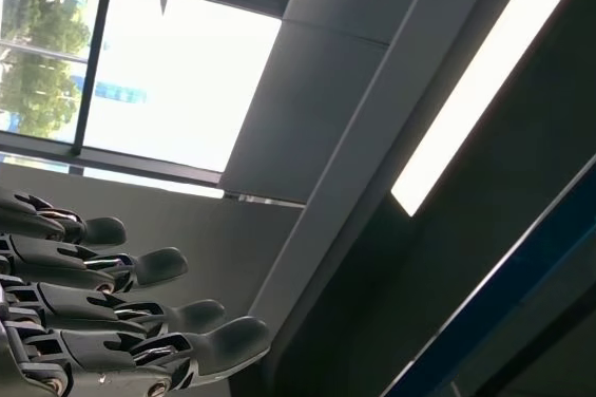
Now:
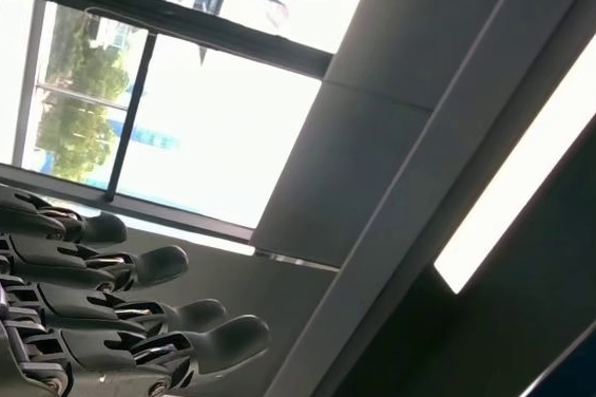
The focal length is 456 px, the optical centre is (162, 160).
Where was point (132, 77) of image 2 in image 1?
[91, 29]
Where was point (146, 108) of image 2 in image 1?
[108, 63]
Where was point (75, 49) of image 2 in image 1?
[30, 3]
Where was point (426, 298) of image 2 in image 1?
[387, 220]
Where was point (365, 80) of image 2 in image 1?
[323, 18]
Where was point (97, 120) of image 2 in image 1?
[60, 77]
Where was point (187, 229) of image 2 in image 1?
[157, 177]
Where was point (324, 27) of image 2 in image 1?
out of view
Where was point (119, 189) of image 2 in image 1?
[86, 142]
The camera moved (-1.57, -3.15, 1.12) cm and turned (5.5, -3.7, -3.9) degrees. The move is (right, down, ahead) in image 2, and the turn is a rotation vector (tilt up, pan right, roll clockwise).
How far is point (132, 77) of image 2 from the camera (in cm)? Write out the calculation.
In image 1: (91, 29)
Lens distortion: small
With the camera's turn undone = (91, 29) rotated by (-5.5, 3.7, 3.9) degrees = (129, 73)
Shift in y = 73 - 77 = -4 px, too small to triangulate
Depth by eye ≈ 240.0 cm
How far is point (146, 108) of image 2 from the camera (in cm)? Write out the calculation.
In image 1: (108, 63)
Lens distortion: small
With the camera's turn undone = (108, 63) rotated by (-5.5, 3.7, 3.9) degrees = (143, 106)
Shift in x = 143 - 146 = -3 px, too small to triangulate
Depth by eye ≈ 245.3 cm
